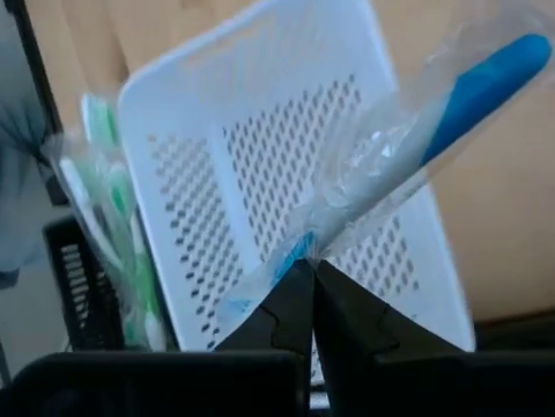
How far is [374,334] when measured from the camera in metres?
0.06

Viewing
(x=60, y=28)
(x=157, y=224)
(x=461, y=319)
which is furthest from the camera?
(x=60, y=28)

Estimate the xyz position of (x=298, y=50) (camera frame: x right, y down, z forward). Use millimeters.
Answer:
(13, -99, 234)

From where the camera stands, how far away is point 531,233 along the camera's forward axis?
215 millimetres

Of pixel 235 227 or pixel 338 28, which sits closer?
pixel 338 28

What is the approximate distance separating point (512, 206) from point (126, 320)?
0.938ft

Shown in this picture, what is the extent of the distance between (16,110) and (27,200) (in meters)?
0.20

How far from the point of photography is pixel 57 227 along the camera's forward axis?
0.29 meters

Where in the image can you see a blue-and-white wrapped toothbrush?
(421, 129)

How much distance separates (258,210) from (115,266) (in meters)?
0.11

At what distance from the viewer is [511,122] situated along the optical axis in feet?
0.70

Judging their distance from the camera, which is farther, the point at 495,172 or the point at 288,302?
the point at 495,172

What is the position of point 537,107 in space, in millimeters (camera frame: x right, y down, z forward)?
(144, -56, 208)

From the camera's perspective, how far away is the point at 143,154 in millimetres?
216

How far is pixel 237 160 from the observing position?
0.28 metres

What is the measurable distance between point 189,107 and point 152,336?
0.18 meters

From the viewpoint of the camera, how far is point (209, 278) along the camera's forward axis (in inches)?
9.30

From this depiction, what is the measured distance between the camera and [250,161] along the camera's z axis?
0.28 meters
